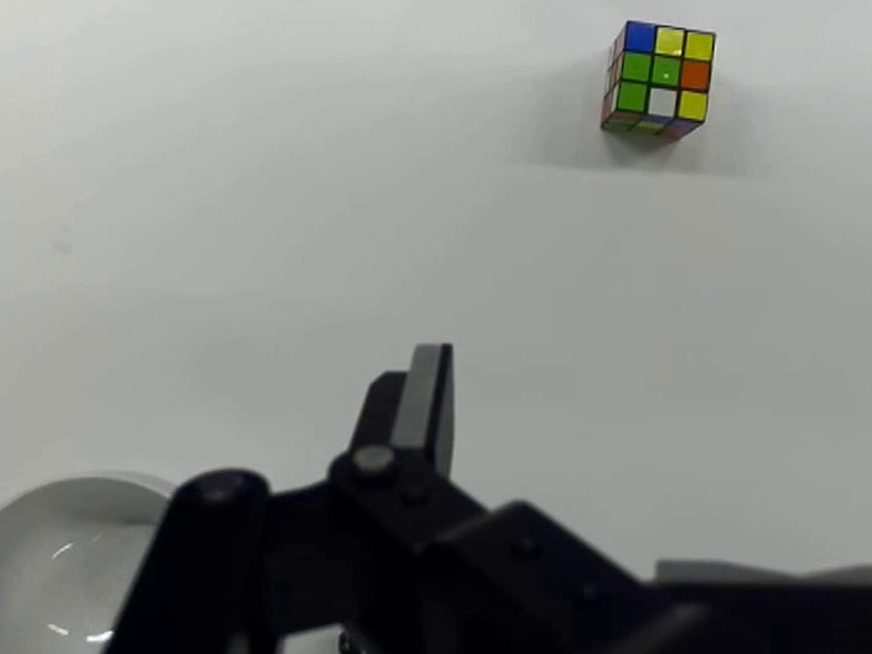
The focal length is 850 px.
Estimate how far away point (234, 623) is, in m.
0.09
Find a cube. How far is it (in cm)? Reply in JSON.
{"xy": [658, 72], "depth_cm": 49.0}
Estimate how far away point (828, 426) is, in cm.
54.8
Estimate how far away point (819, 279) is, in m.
0.55
